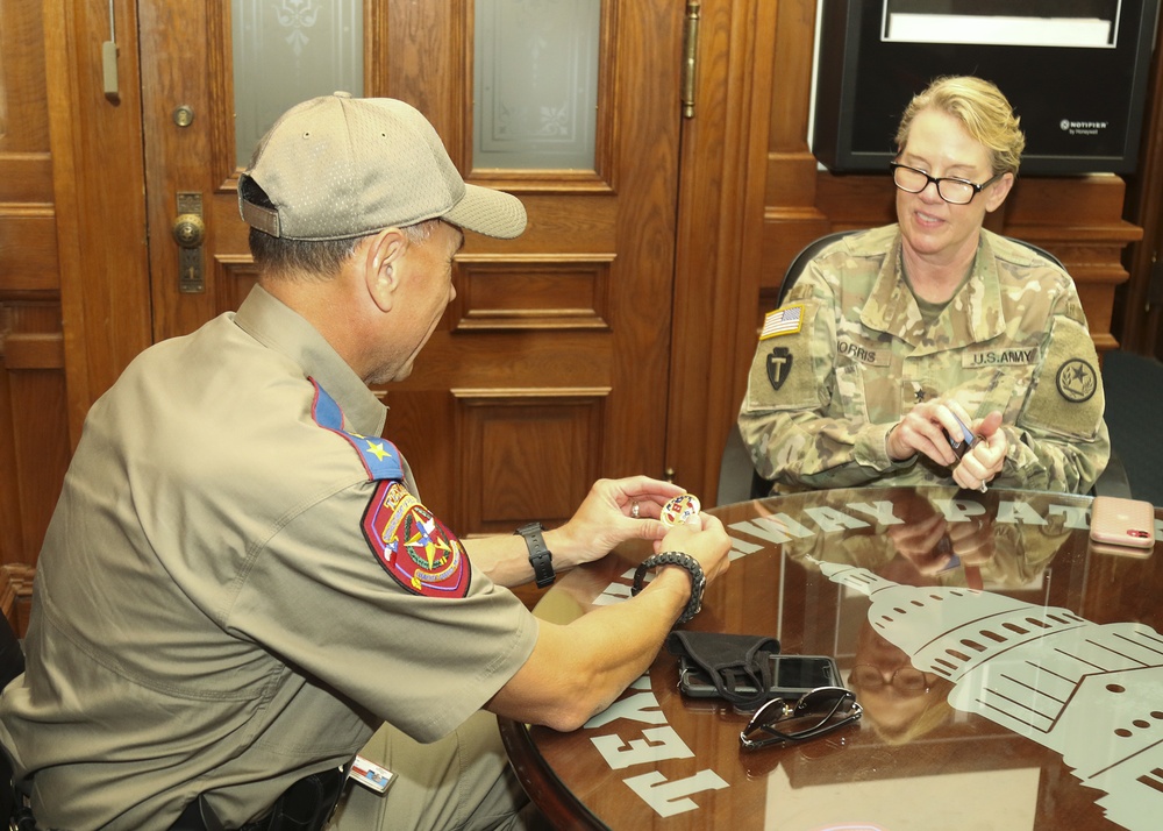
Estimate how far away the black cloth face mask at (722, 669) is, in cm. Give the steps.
Edge pixels: (669, 651), (779, 651)
True size parallel to the image plane ~ 12.4 cm
Size in pixels = 779 - 669 = 110 px
Focal length ~ 1210 px
Depth = focal length * true size / size in pixels = 1210 * 12.4 / 110 = 136.4 cm
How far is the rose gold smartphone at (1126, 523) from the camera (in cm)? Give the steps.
Edge pixels: (1089, 523), (1154, 523)
True size parallel to the image plane ~ 10.0 cm
Size in pixels = 1154 - 1089 = 65 px
Depth = focal length * true size / size in pixels = 1210 * 10.0 / 65 = 186.2 cm
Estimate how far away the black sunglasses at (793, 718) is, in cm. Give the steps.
Edge pixels: (739, 734), (860, 704)
True size parallel to the image plane ~ 13.1 cm
Size in pixels = sqrt((860 - 739)**2 + (734 - 704)**2) = 125 px
Depth = focal length * true size / size in pixels = 1210 * 13.1 / 125 = 126.8 cm
